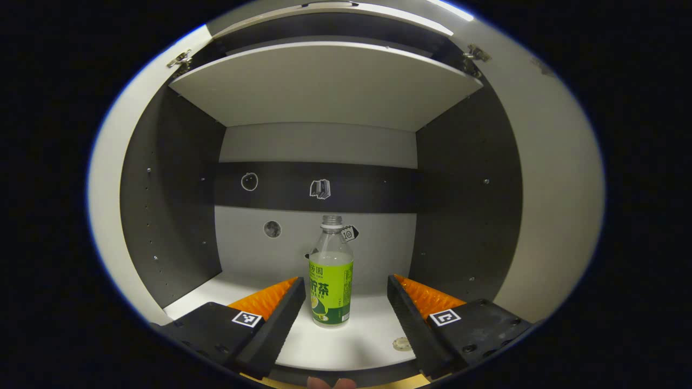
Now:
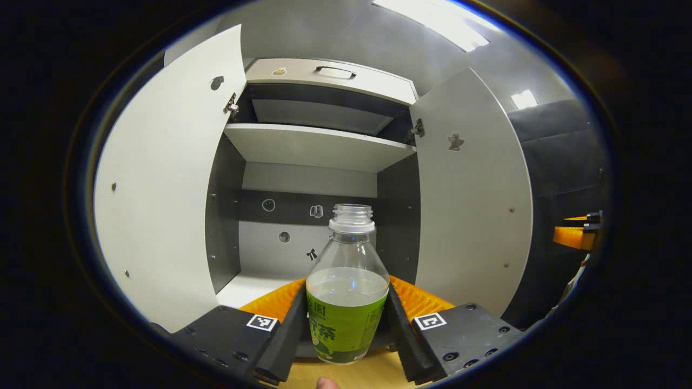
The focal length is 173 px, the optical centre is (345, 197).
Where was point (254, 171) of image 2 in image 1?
[236, 138]
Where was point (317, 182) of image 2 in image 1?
[322, 145]
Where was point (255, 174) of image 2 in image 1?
[237, 141]
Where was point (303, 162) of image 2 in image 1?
[299, 116]
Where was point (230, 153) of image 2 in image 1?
[188, 116]
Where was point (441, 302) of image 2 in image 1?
on the gripper
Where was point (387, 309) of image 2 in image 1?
on the gripper
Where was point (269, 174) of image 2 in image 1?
[253, 139]
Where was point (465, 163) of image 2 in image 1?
out of view
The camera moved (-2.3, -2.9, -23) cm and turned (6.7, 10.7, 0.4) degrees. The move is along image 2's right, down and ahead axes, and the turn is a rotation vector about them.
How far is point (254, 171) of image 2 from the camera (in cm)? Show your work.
Same point in image 1: (236, 138)
Lens distortion: too large to triangulate
Depth ≈ 53.6 cm
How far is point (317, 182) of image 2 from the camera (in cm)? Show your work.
Same point in image 1: (322, 145)
Lens distortion: too large to triangulate
Depth ≈ 59.7 cm
